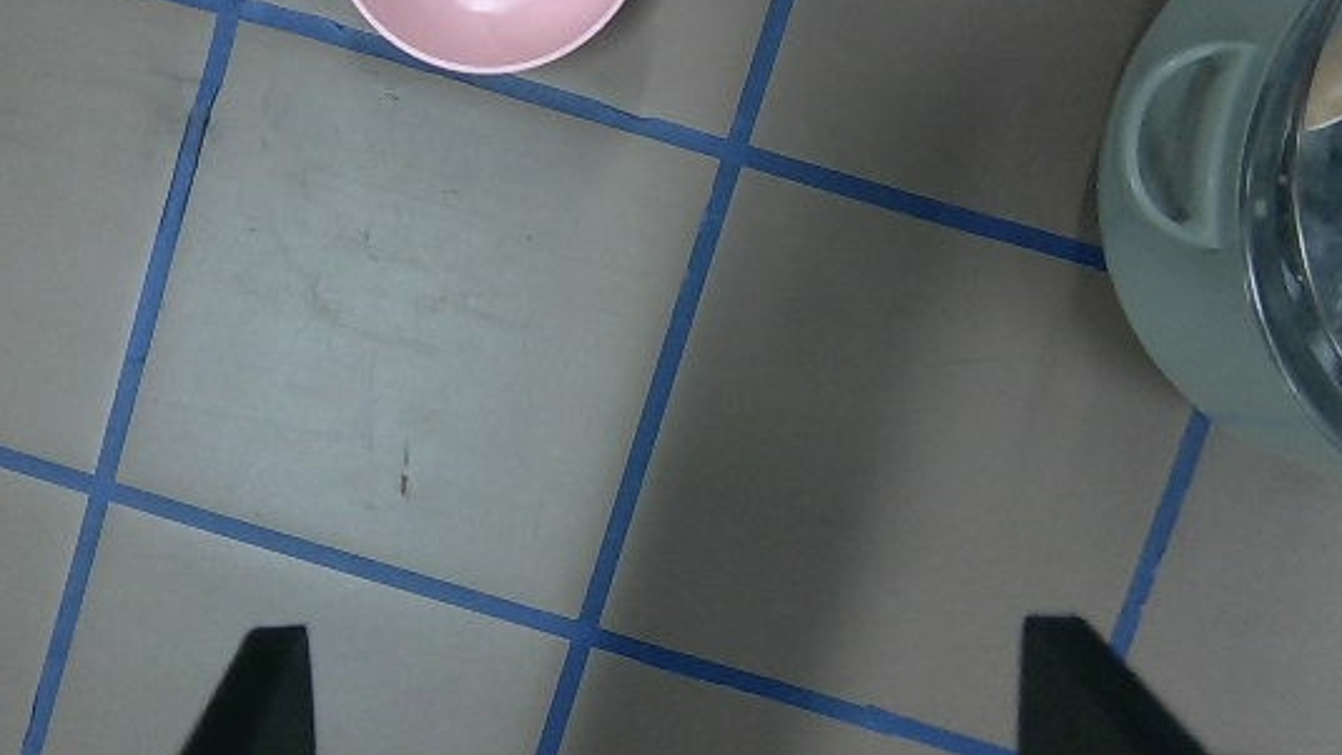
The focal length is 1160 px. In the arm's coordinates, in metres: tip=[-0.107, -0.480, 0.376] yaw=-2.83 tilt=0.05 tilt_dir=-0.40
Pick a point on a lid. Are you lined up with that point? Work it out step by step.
Lid: at (1298, 317)
Going straight down, the gripper lands at: (627, 299)
Gap right in the picture ≈ 0.230 m
Gap up in the picture ≈ 0.008 m
Picture right, in the arm's axes = (cos(yaw), sin(yaw)) = (cos(-2.83), sin(-2.83)) = (-0.952, -0.307)
Picture up, in the arm's axes = (-sin(yaw), cos(yaw)) = (0.307, -0.952)
Move = gap right · picture right + gap up · picture up = 0.230 · (-0.952, -0.307) + 0.008 · (0.307, -0.952) = (-0.217, -0.078) m
Goal = tip + move = (-0.107, -0.480) + (-0.217, -0.078) = (-0.324, -0.558) m
Length of the move = √((-0.217)² + (-0.078)²) = 0.231 m
Lined up (within 0.02 m)? 0.231 ≥ 0.02, so no
